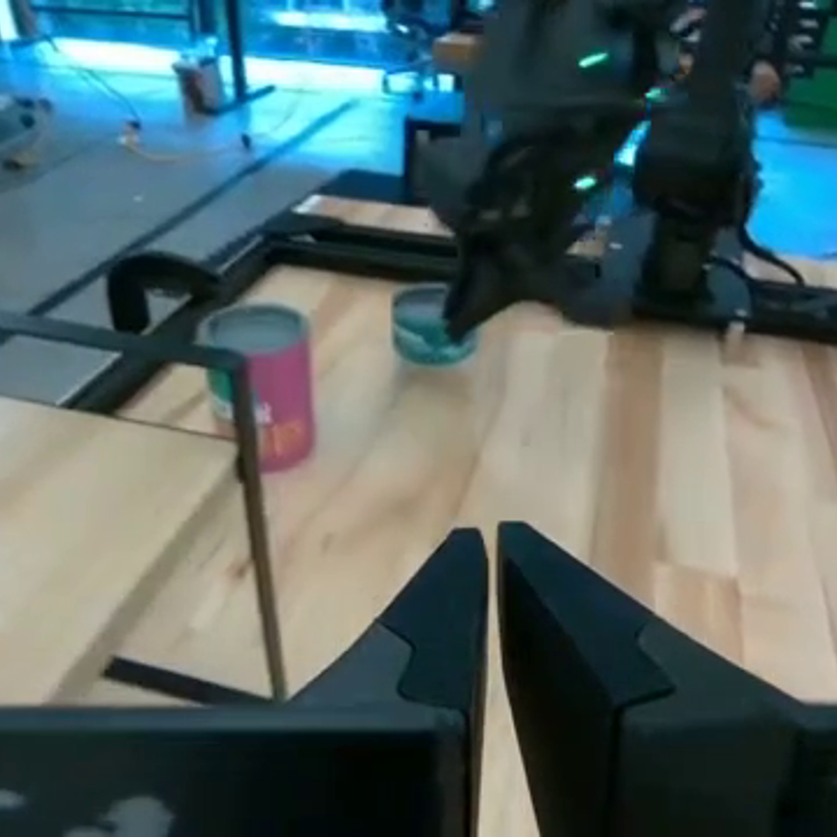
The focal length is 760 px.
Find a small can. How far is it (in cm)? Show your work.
Location: (426, 347)
Endpoints: (433, 284), (433, 363)
Span in the image = 363 − 284 = 79 px
True span ≈ 5.9 cm
Distance from the camera = focal length × true span ÷ span in the image = 760 × 5.9 ÷ 79 = 56.8 cm
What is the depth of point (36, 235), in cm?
279.3
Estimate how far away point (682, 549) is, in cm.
42.1
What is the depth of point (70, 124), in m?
3.935
